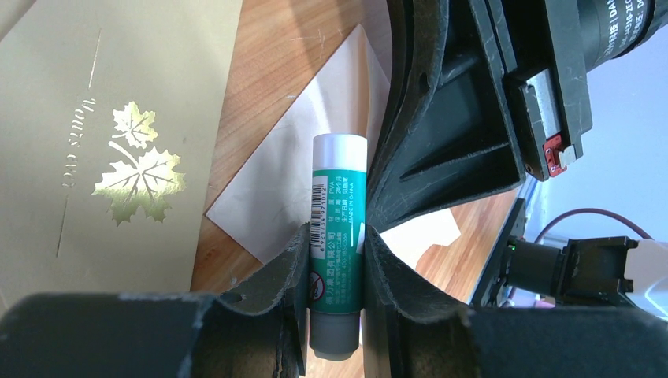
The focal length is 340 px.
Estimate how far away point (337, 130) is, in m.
0.16
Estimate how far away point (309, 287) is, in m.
0.11
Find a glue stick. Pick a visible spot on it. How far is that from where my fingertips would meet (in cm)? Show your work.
Where the fingertips would meet: at (336, 232), depth ~ 14.9 cm
Glue stick: at (339, 149), depth ~ 11.4 cm
Ahead = object depth - fingertip depth = 11.4 - 14.9 = -3.5 cm
Right of the fingertips ~ 0.1 cm
Down from the fingertips ~ -3.2 cm
Distance = sqrt(ahead**2 + right**2 + down**2) = sqrt((-3.5)**2 + 0.1**2 + (-3.2)**2) = 4.7 cm
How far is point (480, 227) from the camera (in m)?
0.37
